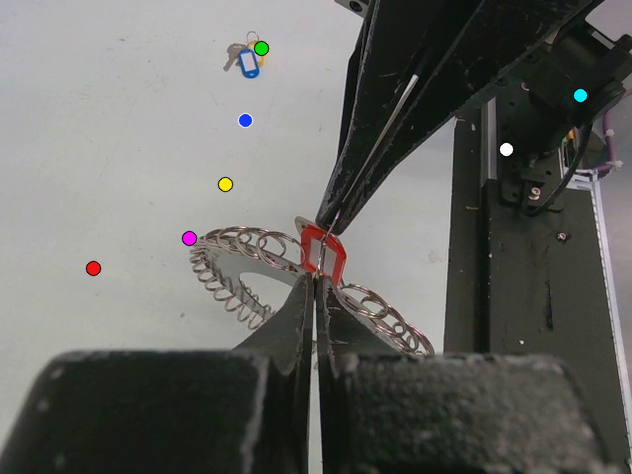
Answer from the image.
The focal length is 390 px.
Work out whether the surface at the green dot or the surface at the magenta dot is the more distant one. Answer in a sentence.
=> The surface at the green dot is further away.
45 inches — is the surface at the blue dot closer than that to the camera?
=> yes
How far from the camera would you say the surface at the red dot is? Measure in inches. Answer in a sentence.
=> I'd estimate 15.2 inches.
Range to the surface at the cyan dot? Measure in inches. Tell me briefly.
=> 13.7 inches, roughly.
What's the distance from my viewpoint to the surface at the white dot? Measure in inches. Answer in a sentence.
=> That's 17.7 inches.
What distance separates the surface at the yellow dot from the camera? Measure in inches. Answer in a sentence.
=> It's 17.0 inches away.
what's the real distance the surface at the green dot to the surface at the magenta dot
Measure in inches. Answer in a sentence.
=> That's roughly 11.5 inches.
